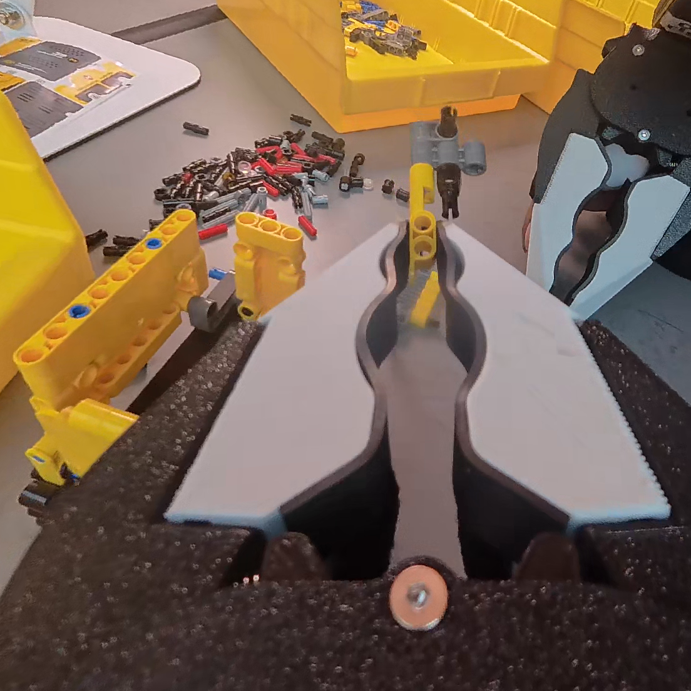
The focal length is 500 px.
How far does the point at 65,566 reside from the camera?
0.226 ft

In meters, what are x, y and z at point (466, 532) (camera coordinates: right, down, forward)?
(0.047, 0.068, 0.195)

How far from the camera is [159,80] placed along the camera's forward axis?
0.387 metres

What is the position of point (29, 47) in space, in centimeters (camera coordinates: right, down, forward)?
(-22.0, -21.6, 37.7)

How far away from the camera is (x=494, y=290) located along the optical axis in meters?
0.101

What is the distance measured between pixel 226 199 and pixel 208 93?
0.470ft

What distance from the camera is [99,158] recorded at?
1.063ft

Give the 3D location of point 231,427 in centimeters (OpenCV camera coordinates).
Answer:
(-1.6, 1.1, 8.2)

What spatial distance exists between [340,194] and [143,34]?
275 millimetres

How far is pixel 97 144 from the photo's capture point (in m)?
0.334

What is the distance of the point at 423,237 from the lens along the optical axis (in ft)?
0.441

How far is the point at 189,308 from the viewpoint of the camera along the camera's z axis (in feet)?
0.667

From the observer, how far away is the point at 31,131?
0.325m

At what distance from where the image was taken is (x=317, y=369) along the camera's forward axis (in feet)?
0.292
